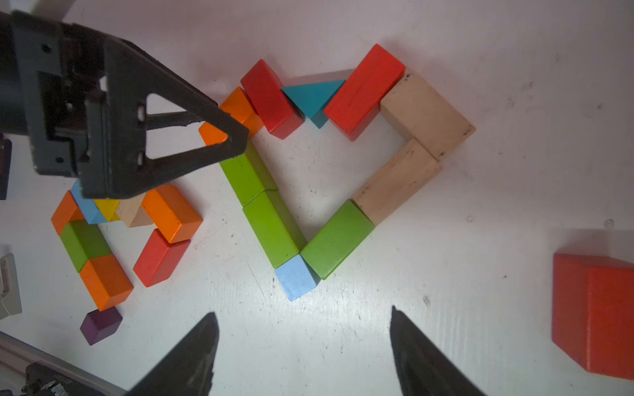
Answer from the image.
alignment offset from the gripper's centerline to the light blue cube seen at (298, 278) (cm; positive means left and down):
[0.9, 6.0]
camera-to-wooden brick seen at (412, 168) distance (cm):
16.5
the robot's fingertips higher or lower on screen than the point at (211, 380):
higher
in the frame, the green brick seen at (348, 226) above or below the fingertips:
above
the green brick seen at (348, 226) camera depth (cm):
18.2
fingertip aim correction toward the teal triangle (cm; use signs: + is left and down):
[-0.2, -7.5]
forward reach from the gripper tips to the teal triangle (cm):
14.3
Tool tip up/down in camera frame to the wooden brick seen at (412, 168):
up
